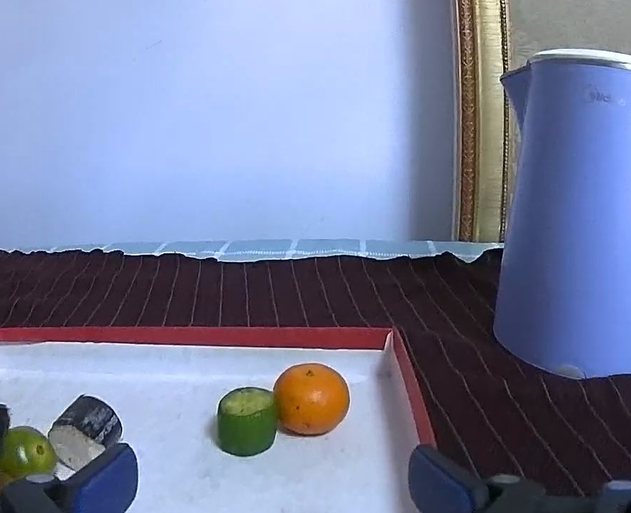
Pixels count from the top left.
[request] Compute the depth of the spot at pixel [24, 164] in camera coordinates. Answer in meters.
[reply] It's roughly 1.014 meters from the lens.
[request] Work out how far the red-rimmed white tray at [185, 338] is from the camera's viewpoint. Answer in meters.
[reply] The camera is 0.347 meters from the red-rimmed white tray at [185, 338].
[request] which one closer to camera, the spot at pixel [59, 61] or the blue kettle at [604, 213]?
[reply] The blue kettle at [604, 213] is nearer.
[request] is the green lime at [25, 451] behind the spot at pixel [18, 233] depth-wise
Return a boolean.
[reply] False
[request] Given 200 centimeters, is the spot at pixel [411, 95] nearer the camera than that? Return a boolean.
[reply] True
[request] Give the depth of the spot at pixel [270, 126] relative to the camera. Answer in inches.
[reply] It's roughly 35.9 inches from the lens.
